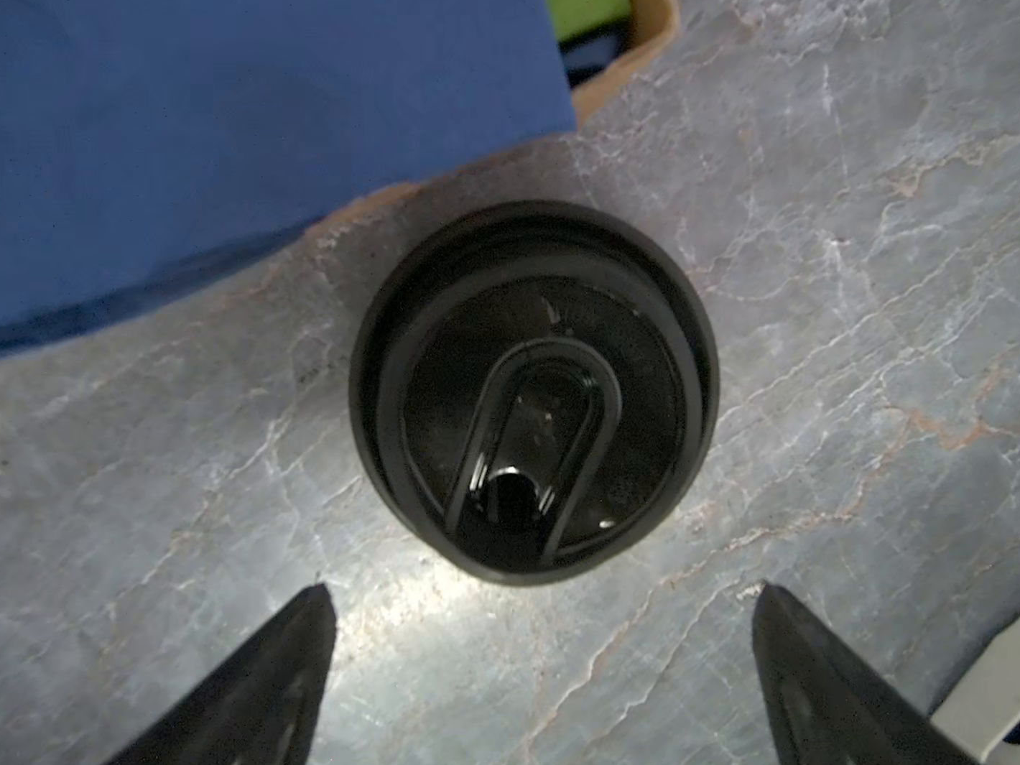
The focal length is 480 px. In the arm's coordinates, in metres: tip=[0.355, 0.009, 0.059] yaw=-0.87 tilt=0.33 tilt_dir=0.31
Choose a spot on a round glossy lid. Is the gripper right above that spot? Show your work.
Round glossy lid: at (532, 394)
Where the gripper would land: (527, 562)
Offset right in the image ≈ 0.002 m
Offset up in the image ≈ 0.036 m
Image right, in the arm's axes = (cos(yaw), sin(yaw)) = (cos(-0.87), sin(-0.87)) = (0.645, -0.764)
Image up, in the arm's axes = (-sin(yaw), cos(yaw)) = (0.764, 0.645)
Move = offset right · image right + offset up · image up = 0.002 · (0.645, -0.764) + 0.036 · (0.764, 0.645) = (0.029, 0.022) m
New position = tip + move = (0.355, 0.009) + (0.029, 0.022) = (0.384, 0.031) m
Length of the move = √(0.029² + 0.022²) = 0.036 m
Lined up (within 0.02 m)? 0.036 ≥ 0.02, so no
